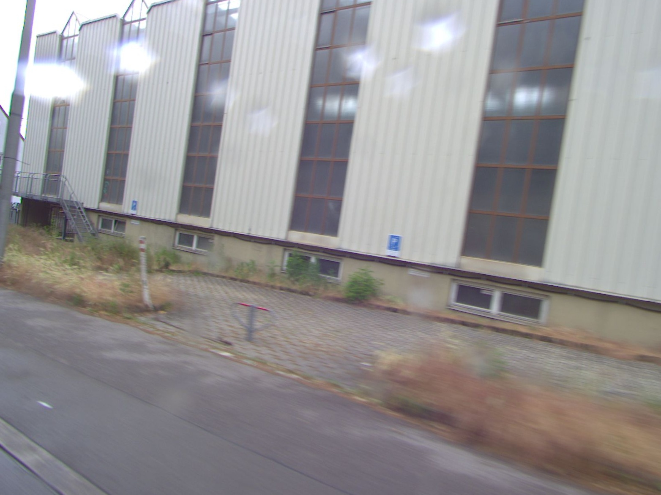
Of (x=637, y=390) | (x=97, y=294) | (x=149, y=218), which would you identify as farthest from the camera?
(x=149, y=218)

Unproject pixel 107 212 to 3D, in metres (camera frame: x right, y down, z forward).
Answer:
(-10.58, -1.58, 20.21)

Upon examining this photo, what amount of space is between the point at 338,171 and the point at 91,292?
8.05 m

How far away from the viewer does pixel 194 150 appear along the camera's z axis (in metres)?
17.2

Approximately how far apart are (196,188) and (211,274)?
3.79 m

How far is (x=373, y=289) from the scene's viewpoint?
38.5ft

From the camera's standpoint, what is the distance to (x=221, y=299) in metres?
9.79

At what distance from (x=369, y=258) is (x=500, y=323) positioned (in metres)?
4.11

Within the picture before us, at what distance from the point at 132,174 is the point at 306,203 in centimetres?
981

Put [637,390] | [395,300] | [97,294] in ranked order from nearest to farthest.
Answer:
[637,390]
[97,294]
[395,300]

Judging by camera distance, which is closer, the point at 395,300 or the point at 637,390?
the point at 637,390

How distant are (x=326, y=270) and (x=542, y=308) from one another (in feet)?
20.8

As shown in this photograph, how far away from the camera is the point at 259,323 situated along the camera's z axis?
24.5 ft

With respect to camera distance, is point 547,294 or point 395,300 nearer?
point 547,294

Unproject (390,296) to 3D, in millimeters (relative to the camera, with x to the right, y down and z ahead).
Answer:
(1747, 1356, 11935)

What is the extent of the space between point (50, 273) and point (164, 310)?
10.7ft

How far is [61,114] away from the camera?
76.6 ft

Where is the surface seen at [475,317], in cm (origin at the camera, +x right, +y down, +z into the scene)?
(375, 174, 1064)

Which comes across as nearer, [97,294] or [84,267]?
[97,294]

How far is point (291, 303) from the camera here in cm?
1049

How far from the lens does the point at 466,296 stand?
36.0ft

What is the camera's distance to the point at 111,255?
1285 cm

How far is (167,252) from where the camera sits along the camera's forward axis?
17447 mm
